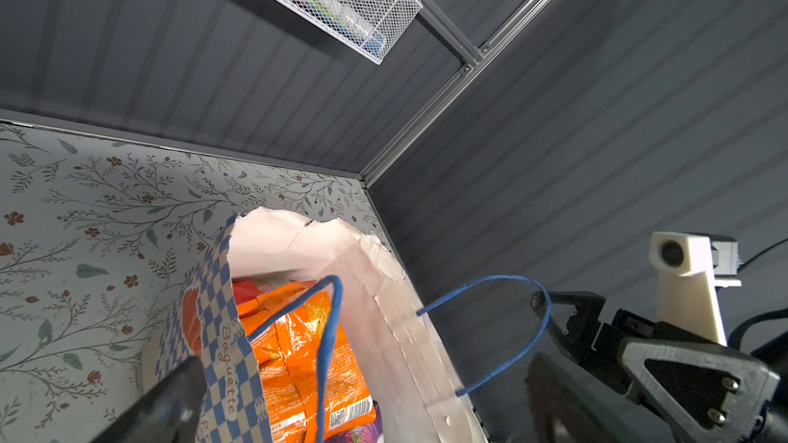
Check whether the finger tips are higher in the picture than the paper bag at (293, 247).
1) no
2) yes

1

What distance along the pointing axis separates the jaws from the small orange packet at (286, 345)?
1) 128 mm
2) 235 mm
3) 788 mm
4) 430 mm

1

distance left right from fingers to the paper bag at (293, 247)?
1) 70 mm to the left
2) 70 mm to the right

1

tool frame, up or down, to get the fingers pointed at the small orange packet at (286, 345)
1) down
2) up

1

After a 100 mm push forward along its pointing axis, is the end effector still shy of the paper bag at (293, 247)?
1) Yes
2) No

1

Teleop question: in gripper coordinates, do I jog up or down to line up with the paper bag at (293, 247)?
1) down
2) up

1

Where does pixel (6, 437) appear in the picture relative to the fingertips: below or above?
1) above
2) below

2

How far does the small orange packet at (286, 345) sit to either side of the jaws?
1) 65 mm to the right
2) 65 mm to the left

2

